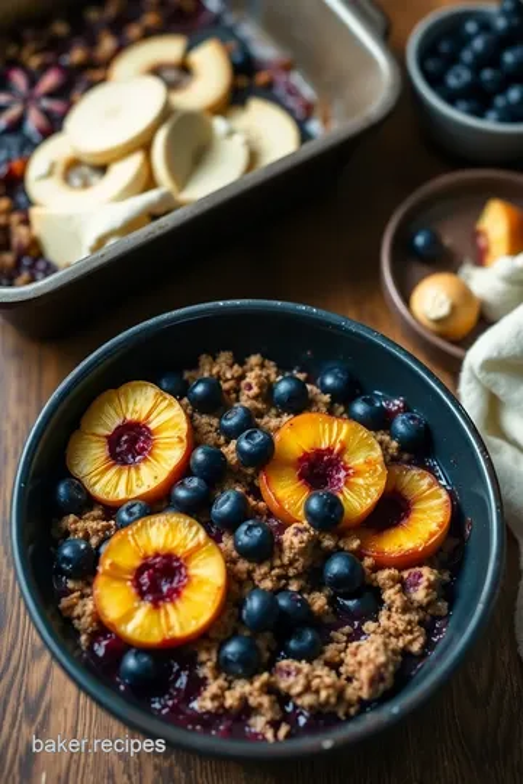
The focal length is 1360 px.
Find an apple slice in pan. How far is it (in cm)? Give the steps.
Pixel: (82, 177)
Edges: (25, 174), (147, 180)
Size in pixels = sqrt((147 - 25)**2 + (180 - 174)**2) = 122 px
True size ~ 6.9 cm
Distance from the camera = focal length * true size / size in pixels = 1360 * 6.9 / 122 = 76.9 cm
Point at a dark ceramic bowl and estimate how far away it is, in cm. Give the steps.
Pixel: (286, 349)
Edges: (25, 449), (500, 532)
Size in pixels = sqrt((500 - 25)**2 + (532 - 449)**2) = 482 px
True size ~ 22.2 cm
Distance from the camera = focal length * true size / size in pixels = 1360 * 22.2 / 482 = 62.6 cm
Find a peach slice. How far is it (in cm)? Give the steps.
Pixel: (160, 581)
Edges: (121, 638), (199, 524)
Size in pixels = sqrt((199 - 121)**2 + (638 - 524)**2) = 138 px
True size ~ 5.9 cm
Distance from the camera = focal length * true size / size in pixels = 1360 * 5.9 / 138 = 58.1 cm
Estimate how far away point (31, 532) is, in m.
0.600
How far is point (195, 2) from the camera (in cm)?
85.2
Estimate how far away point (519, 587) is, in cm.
66.7
